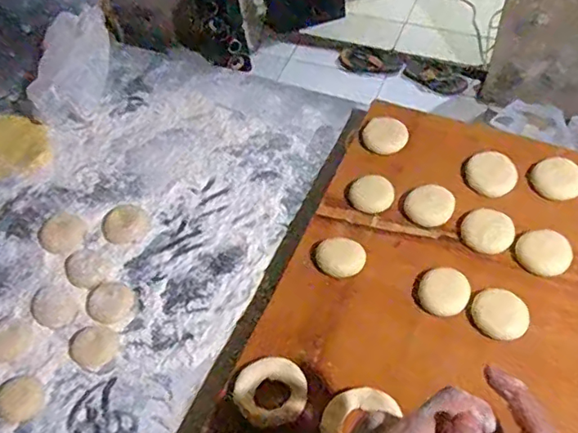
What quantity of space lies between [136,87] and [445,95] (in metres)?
1.514

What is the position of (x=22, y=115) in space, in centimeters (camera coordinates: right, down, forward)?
(-37.0, -14.0, 77.0)

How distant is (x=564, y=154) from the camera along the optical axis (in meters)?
0.612

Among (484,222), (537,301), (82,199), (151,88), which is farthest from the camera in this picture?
(151,88)

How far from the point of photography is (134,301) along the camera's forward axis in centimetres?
61.0

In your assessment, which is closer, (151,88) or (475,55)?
(151,88)

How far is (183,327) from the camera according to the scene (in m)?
0.593

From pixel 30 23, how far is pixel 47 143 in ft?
1.363

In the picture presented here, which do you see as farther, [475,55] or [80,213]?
[475,55]

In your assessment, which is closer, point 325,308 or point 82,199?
point 325,308

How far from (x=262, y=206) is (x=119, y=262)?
0.181 meters

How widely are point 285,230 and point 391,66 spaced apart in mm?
1634

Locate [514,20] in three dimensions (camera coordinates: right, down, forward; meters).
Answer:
(0.712, -0.620, 1.679)

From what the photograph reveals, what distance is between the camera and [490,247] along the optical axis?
55.8 centimetres

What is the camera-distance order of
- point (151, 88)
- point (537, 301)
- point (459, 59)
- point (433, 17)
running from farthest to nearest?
point (433, 17) > point (459, 59) > point (151, 88) > point (537, 301)

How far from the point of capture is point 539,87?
176.2 cm

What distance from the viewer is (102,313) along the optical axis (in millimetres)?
600

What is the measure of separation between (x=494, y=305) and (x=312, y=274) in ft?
0.595

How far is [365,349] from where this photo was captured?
1.714ft

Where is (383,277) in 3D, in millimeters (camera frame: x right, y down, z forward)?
(98, 63, 557)

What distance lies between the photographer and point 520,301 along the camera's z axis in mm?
513

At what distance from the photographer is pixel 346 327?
536mm

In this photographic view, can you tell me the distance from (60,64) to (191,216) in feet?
0.976
